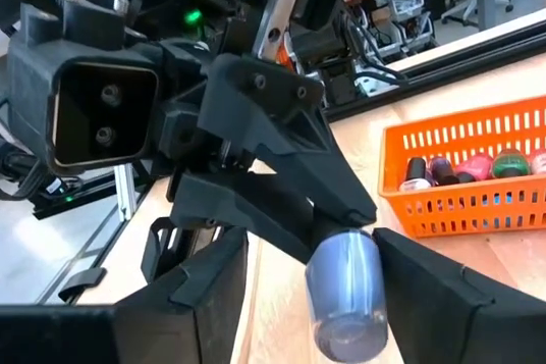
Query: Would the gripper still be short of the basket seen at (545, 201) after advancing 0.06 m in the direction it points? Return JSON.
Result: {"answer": true}
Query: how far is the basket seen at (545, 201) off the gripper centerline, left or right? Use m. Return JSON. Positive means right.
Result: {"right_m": 0.166}
